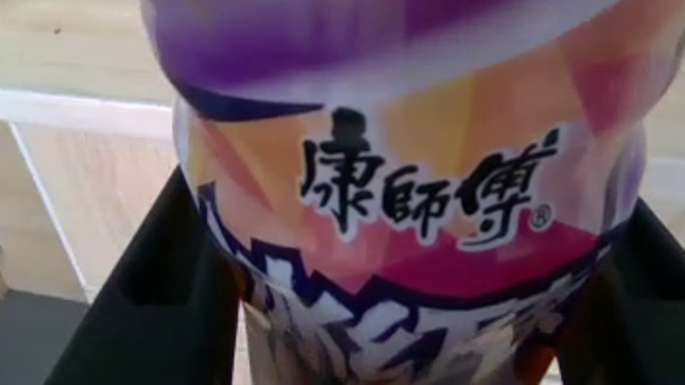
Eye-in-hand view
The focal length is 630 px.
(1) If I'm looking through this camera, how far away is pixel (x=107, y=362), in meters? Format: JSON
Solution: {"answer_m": 0.074}
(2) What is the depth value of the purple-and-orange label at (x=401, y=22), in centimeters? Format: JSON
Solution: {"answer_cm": 5.7}
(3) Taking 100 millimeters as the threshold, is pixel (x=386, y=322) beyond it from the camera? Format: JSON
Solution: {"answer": false}
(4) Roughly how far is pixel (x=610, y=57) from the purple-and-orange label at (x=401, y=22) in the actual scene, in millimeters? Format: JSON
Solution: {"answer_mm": 22}
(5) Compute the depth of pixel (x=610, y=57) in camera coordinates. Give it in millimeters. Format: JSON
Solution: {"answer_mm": 63}
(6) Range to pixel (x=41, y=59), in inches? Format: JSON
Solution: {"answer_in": 12.2}
